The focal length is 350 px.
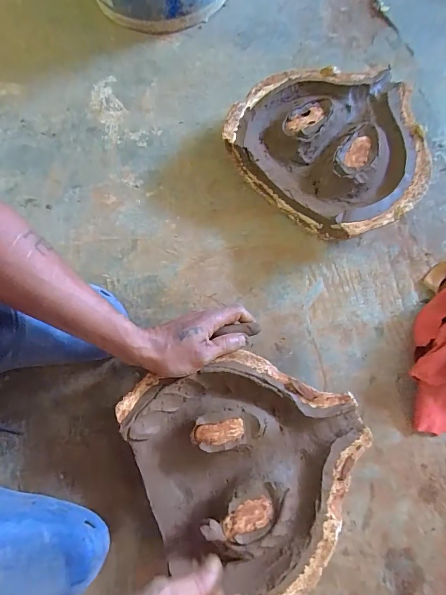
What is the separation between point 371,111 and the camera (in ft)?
1.651

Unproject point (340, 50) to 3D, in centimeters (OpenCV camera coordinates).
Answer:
(20.0, -42.1, 59.3)

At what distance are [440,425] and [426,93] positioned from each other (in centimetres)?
51.4

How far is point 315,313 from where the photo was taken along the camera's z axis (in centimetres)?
48.8

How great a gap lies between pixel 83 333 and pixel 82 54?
1.965ft

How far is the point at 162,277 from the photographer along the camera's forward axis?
51.1 centimetres

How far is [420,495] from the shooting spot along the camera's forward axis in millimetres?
431

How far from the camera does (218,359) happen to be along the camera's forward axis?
16.61 inches

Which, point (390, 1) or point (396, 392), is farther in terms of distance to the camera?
point (390, 1)

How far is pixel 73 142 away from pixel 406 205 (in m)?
0.512

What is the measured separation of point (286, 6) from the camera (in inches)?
24.32

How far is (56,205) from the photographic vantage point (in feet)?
1.788

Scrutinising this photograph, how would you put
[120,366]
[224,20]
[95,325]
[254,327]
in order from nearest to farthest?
[95,325], [254,327], [120,366], [224,20]

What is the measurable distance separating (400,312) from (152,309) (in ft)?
1.148

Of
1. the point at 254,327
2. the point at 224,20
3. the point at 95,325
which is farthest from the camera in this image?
the point at 224,20

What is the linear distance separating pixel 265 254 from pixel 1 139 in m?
0.490

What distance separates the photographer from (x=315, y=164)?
0.495 meters

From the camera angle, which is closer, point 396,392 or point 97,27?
point 396,392

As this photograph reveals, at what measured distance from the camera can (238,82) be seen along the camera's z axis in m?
0.593

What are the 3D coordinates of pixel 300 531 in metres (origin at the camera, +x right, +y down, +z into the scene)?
(0.085, 0.258, 0.382)

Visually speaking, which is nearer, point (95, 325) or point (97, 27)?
point (95, 325)

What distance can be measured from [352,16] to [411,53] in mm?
122

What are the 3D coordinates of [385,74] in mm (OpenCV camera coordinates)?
(242, -331, 517)
